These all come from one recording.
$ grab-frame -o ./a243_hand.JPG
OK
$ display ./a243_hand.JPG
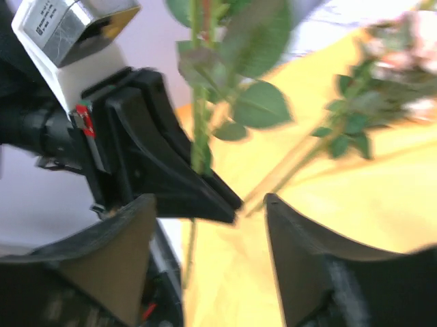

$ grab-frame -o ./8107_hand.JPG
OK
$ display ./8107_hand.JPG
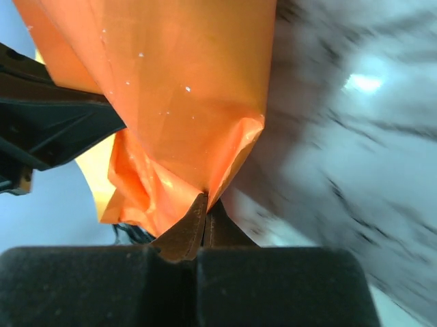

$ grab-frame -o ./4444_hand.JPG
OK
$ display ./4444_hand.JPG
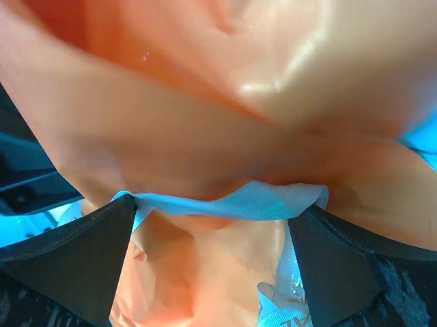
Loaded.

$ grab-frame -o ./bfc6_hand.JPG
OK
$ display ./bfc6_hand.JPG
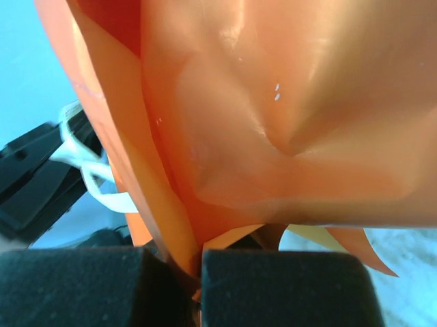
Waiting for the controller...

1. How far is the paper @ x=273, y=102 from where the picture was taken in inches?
approx. 2.9 in
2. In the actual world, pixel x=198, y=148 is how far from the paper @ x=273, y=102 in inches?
approx. 1.1 in
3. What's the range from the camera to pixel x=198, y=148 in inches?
approx. 3.4 in
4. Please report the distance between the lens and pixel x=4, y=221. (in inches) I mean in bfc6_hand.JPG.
approx. 7.6 in
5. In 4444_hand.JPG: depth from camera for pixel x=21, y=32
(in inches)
approx. 5.4 in
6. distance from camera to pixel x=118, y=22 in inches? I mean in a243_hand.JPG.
approx. 5.6 in
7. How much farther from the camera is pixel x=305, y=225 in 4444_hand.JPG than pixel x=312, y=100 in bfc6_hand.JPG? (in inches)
1.9 in
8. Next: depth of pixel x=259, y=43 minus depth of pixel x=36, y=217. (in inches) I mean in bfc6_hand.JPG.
approx. -5.4 in
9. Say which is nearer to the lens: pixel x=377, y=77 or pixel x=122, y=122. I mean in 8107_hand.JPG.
pixel x=377, y=77
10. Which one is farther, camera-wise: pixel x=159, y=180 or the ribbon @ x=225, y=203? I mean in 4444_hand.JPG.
pixel x=159, y=180
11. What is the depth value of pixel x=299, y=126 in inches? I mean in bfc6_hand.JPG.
approx. 2.8 in
